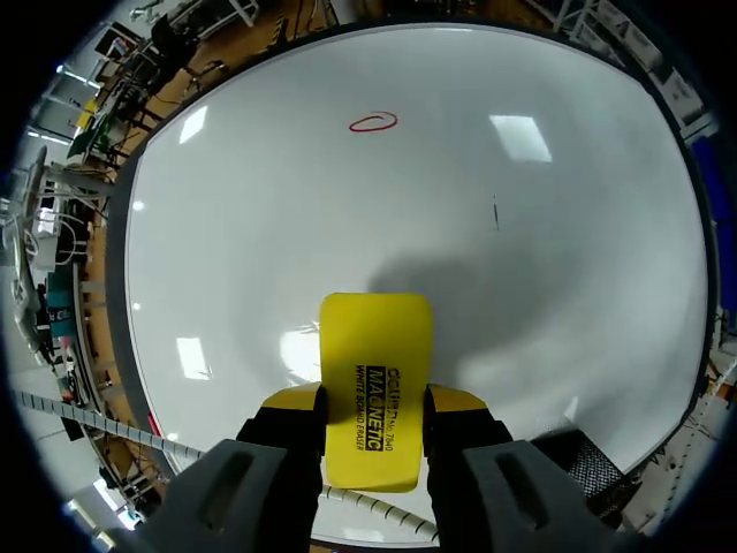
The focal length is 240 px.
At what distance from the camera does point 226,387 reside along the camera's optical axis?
177 millimetres

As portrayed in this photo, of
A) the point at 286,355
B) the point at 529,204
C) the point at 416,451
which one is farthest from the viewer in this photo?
the point at 286,355

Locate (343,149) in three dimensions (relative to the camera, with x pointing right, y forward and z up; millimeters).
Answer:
(-23, 159, 98)

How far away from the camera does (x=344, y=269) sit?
6.24 inches

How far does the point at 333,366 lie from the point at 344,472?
5.6 centimetres

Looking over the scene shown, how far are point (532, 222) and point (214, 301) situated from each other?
0.257 meters

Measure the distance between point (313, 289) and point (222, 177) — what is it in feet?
0.468

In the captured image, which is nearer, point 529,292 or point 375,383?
point 375,383

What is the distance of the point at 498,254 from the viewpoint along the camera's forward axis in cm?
14.3

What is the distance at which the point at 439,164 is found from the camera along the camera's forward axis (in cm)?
14.8

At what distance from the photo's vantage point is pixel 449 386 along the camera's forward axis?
147 millimetres

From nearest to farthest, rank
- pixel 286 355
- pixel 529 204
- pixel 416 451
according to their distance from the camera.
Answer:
1. pixel 416 451
2. pixel 529 204
3. pixel 286 355

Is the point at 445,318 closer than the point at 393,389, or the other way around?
the point at 393,389

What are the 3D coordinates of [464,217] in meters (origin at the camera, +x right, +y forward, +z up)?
(0.058, 0.146, 0.042)

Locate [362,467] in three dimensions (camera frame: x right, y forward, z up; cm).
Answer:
(-0.6, 8.8, -8.5)

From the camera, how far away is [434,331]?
15.0 centimetres

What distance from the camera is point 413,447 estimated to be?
3.45 inches

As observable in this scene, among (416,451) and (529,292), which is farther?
(529,292)

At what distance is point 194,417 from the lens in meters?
0.188

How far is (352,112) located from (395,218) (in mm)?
98

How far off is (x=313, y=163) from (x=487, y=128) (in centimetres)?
13.5

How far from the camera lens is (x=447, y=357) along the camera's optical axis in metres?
0.148
